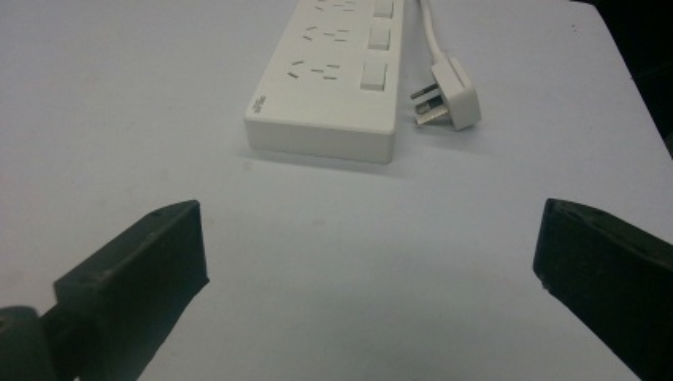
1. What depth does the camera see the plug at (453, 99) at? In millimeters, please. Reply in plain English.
The image puts the plug at (453, 99) at a depth of 195 mm.
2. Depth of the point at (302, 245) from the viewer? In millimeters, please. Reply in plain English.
The range from the camera to the point at (302, 245) is 171 mm.
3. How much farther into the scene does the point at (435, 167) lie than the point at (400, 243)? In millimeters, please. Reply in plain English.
The range offset of the point at (435, 167) beyond the point at (400, 243) is 30 mm.
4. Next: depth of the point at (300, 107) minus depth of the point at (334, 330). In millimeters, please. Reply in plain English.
The front-to-back separation from the point at (334, 330) back to the point at (300, 107) is 51 mm.
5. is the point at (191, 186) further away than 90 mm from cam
yes
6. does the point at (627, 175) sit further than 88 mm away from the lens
yes
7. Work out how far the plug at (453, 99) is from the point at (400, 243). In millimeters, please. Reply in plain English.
The actual distance between the plug at (453, 99) and the point at (400, 243) is close to 88 mm.
